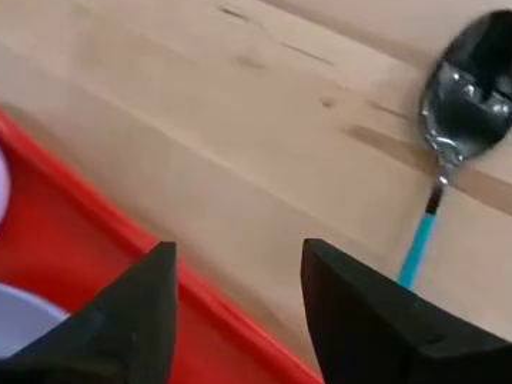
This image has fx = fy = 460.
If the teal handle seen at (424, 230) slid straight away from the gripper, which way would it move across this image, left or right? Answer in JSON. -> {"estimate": "right"}
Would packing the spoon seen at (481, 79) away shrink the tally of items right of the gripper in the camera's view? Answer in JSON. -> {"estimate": "yes"}
